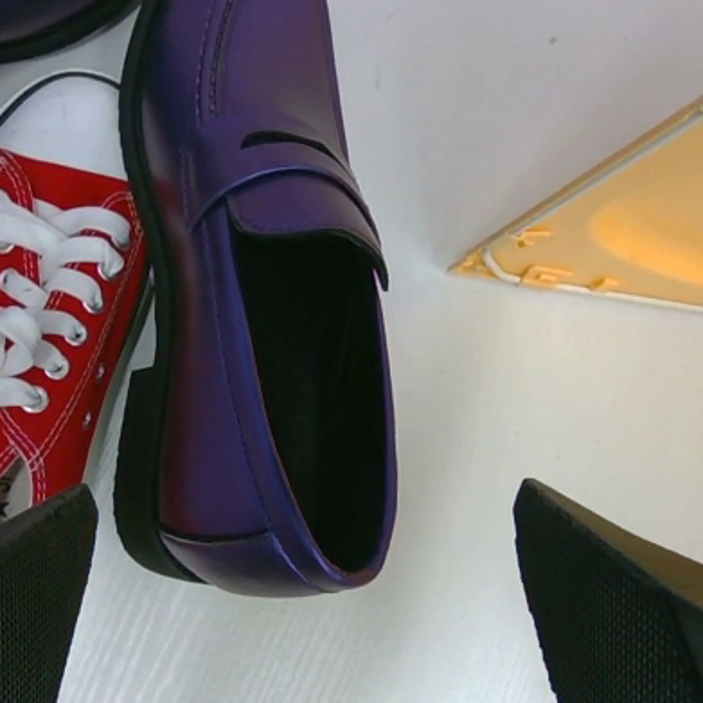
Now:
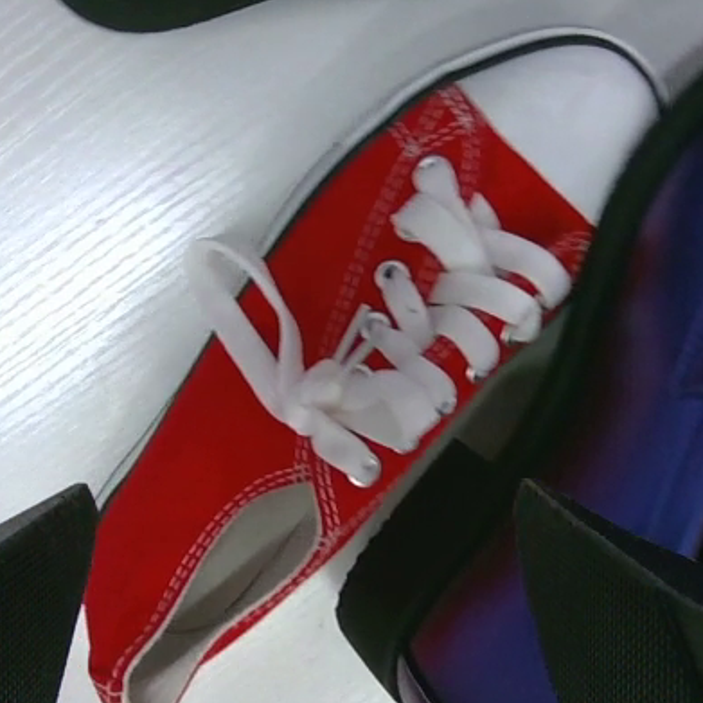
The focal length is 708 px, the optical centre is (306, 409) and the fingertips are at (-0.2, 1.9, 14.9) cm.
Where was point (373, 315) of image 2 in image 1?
[6, 309]
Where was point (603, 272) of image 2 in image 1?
[147, 204]
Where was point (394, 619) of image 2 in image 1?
[144, 510]
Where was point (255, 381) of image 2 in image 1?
out of view
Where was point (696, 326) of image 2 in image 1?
[184, 185]
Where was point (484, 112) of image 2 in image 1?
[10, 149]
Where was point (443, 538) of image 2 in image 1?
[146, 433]
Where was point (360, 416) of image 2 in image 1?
[10, 363]
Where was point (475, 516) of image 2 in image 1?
[156, 402]
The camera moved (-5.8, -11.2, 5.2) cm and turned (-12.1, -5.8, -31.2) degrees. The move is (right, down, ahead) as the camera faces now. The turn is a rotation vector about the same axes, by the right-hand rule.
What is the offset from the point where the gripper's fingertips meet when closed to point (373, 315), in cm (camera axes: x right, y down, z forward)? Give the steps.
Same point in image 1: (6, 309)
Lens distortion: small
Without the rotation = (6, 309) rotated by (12.1, 5.8, 31.2) degrees = (204, 31)
Parallax in y = 31 - 315 = -284 px
Pixels from centre = 31 - 409 = -378 px
Depth = (focal length * move down - pixels from centre * move ahead) / parallax = (708 * (-11.2) - (-378) * 5.2) / (-284) = (-7929.6 - (-1965.6)) / (-284) = -5964 / (-284) = 21.0 cm
Right of the camera = (x - centre x) * depth / focal length = (373 - 306) * 21.0 / 708 = 2.0 cm
Down from the camera = (y - centre y) * depth / focal length = (315 - 409) * 21.0 / 708 = -2.8 cm
Offset = (right, down, depth) - fingertips = (2.0, -2.8, 21.0) - (-0.2, 1.9, 14.9) = (2.2, -4.7, 6.1) cm
Between the fingers? no
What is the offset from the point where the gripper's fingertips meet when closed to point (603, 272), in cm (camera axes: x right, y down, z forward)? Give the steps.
Same point in image 1: (147, 204)
Lens distortion: small
Without the rotation = (147, 204) rotated by (12.1, 5.8, 31.2) degrees = (388, -1)
Parallax in y = -1 - 272 = -273 px
Pixels from centre = -1 - 409 = -410 px
Depth = (focal length * move down - pixels from centre * move ahead) / parallax = (708 * (-11.2) - (-410) * 5.2) / (-273) = (-7929.6 - (-2132)) / (-273) = -5797.6 / (-273) = 21.2 cm
Right of the camera = (x - centre x) * depth / focal length = (603 - 306) * 21.2 / 708 = 8.9 cm
Down from the camera = (y - centre y) * depth / focal length = (272 - 409) * 21.2 / 708 = -4.1 cm
Offset = (right, down, depth) - fingertips = (8.9, -4.1, 21.2) - (-0.2, 1.9, 14.9) = (9.1, -6.0, 6.3) cm
Between the fingers? no
